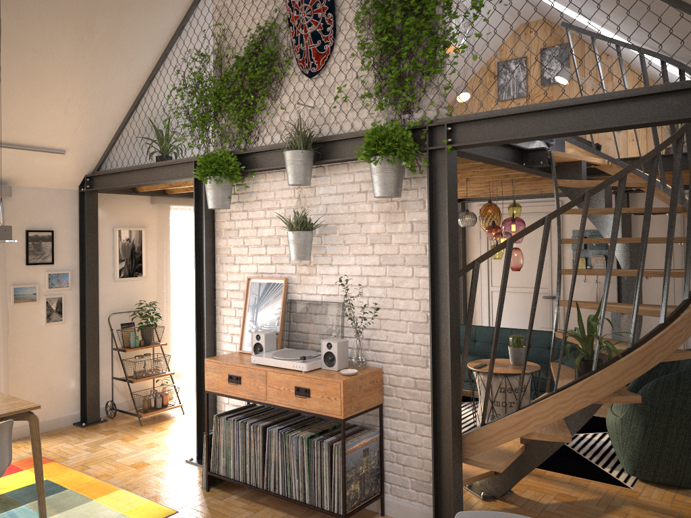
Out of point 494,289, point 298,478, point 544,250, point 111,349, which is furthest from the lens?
point 494,289

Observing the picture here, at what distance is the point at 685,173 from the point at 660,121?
314 centimetres

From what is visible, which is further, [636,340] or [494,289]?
[494,289]

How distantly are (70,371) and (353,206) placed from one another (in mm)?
3759

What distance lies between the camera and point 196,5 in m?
5.09

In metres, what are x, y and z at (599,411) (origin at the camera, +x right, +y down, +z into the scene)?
(2.63, 1.85, 6.19)

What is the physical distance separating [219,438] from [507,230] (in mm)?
3177

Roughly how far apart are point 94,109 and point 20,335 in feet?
7.35

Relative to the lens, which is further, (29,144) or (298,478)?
(29,144)

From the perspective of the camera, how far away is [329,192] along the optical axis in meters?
4.23

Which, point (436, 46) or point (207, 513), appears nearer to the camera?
point (436, 46)

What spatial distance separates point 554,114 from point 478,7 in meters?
0.81

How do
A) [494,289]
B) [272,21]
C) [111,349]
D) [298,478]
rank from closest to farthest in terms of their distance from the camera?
[298,478]
[272,21]
[111,349]
[494,289]

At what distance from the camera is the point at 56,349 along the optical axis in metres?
5.91

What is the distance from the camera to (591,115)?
3.12m

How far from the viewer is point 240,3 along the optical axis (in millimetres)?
4792

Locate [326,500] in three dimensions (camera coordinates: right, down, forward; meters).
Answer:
(-0.11, 1.64, 3.67)

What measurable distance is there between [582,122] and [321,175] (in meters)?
1.82

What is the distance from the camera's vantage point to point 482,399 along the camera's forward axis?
5457 mm

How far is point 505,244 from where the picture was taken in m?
3.64

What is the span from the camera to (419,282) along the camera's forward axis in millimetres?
3790

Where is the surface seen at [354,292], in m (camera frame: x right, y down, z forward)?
(0.06, 0.40, 4.10)

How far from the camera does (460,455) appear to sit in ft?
11.9
